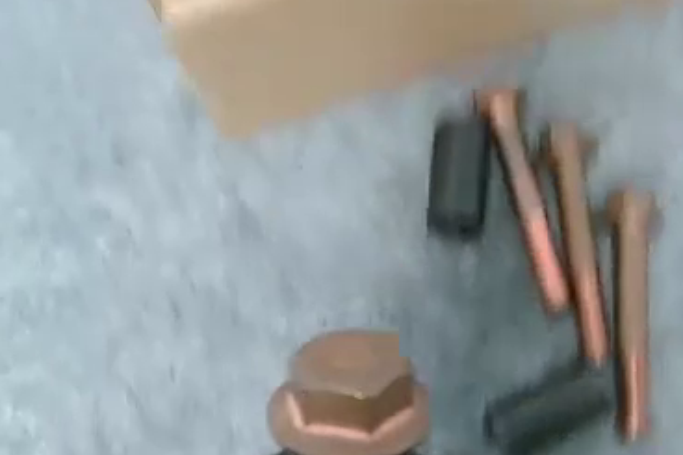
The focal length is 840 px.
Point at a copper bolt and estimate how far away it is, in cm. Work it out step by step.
Pixel: (500, 104)
Edge pixels: (495, 90), (567, 307)
Size in the image = √((567 - 495)² + (307 - 90)²) = 229 px
Actual size ≈ 7.3 cm
Depth = focal length × actual size / size in the image = 840 × 7.3 / 229 = 26.8 cm
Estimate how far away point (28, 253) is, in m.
0.278
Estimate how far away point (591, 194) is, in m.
0.273
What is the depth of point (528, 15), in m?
0.268
